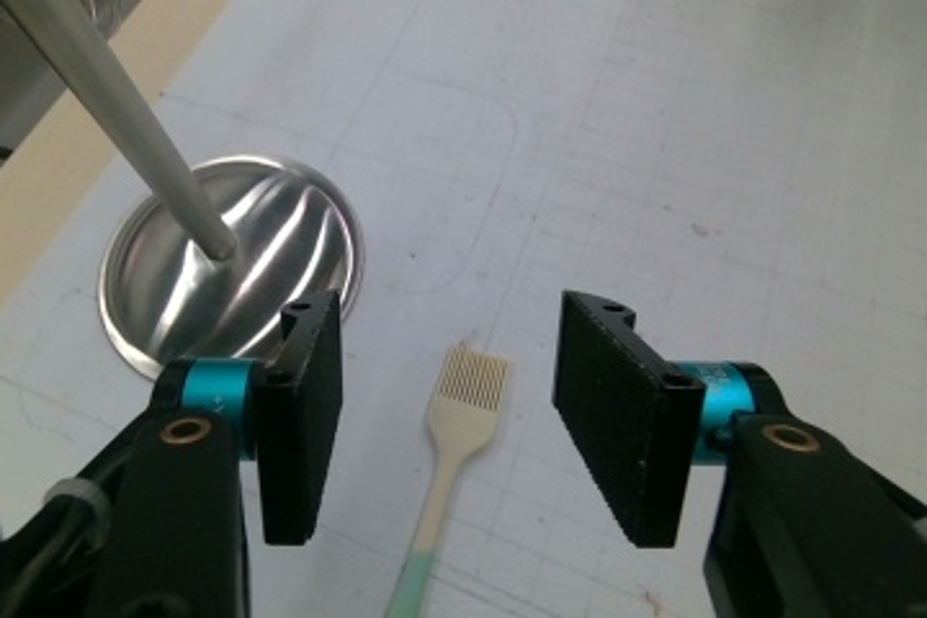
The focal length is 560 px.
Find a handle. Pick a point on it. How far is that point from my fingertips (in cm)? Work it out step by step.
Where the fingertips would meet: at (444, 345), depth ≈ 11.4 cm
Handle: at (114, 91), depth ≈ 18.9 cm
Ahead = object depth - fingertip depth = 18.9 - 11.4 = 7.5 cm
Right of the fingertips ≈ -10.6 cm
Down from the fingertips ≈ -8.1 cm
Total distance = sqrt(ahead^2 + right^2 + down^2) = sqrt(7.5^2 + (-10.6)^2 + (-8.1)^2) = 15.3 cm
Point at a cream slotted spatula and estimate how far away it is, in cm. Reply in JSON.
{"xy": [467, 402], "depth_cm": 26.8}
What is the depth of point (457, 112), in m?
0.345
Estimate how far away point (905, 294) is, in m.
0.280
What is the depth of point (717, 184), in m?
0.313
